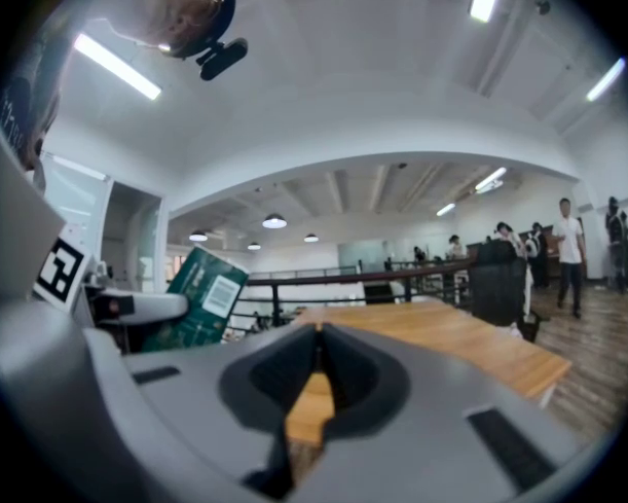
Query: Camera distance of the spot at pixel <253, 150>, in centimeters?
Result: Approx. 178.3 cm
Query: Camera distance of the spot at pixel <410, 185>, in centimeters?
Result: Approx. 454.1 cm
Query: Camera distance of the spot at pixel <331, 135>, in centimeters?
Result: Approx. 150.4 cm
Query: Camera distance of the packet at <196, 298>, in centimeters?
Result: Approx. 15.4 cm
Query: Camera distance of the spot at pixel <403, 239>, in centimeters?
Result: Approx. 605.5 cm
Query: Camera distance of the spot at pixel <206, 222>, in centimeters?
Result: Approx. 587.1 cm
